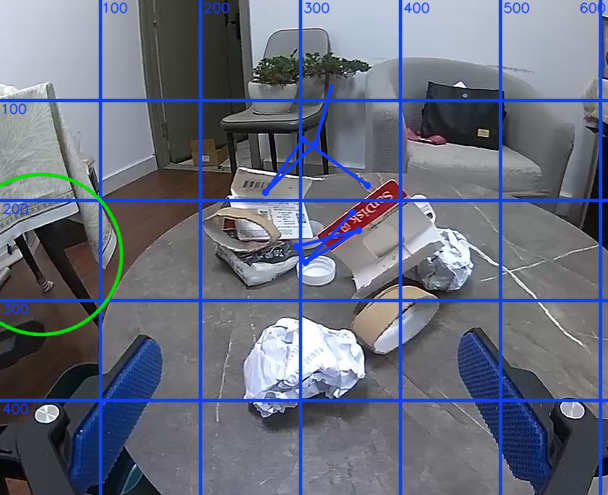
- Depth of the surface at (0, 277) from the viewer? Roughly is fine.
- 119 centimeters from the camera.
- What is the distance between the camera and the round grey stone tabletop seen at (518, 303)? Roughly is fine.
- I'd estimate 25 centimeters.
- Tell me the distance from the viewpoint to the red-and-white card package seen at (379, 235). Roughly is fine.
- The depth is 27 centimeters.
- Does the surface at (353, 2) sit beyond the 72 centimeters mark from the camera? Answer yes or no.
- yes
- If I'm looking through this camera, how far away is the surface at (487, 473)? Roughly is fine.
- The surface at (487, 473) sits about 14 centimeters away.
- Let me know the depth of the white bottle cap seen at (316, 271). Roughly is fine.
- Estimated at 30 centimeters.
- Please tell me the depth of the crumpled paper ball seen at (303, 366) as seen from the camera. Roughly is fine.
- Approximately 17 centimeters.
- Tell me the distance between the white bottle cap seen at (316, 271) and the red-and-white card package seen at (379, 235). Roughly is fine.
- About 6 centimeters, straight-line.
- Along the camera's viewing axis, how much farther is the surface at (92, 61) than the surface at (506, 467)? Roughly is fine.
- I'd say 159 centimeters.
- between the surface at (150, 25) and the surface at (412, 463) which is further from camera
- Probably the surface at (150, 25).
